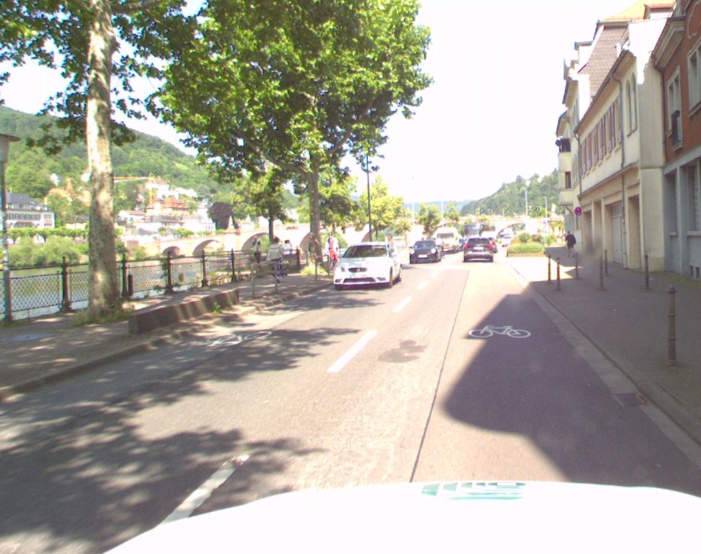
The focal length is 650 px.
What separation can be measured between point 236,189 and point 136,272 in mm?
21761

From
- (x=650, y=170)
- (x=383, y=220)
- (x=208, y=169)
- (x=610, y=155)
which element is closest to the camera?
(x=650, y=170)

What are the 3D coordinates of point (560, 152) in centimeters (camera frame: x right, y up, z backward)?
(1677, 966, -4842)

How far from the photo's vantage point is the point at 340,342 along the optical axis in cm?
967

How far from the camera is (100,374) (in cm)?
864

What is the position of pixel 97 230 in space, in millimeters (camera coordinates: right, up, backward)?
(-4719, 922, -13576)

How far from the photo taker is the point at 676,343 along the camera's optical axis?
7.73 m

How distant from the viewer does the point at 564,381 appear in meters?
6.57

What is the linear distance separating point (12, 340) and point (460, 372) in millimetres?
8014

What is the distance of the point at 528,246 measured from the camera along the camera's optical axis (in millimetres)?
42661

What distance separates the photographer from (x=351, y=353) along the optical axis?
858 cm

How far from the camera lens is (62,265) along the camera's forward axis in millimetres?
16437

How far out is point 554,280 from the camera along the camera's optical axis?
743 inches

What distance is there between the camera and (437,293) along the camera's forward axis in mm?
16833

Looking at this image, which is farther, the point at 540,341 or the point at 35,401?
the point at 540,341

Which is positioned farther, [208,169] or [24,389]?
[208,169]

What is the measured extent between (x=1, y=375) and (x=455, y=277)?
53.4 feet

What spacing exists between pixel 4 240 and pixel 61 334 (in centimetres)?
314

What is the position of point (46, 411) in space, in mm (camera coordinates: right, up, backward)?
(-2785, -1239, -6864)

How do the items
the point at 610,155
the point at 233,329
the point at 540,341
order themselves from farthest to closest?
the point at 610,155 → the point at 233,329 → the point at 540,341

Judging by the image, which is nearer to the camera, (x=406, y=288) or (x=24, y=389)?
(x=24, y=389)

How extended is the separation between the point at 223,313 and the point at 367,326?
13.5 ft

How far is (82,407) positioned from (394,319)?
605 centimetres
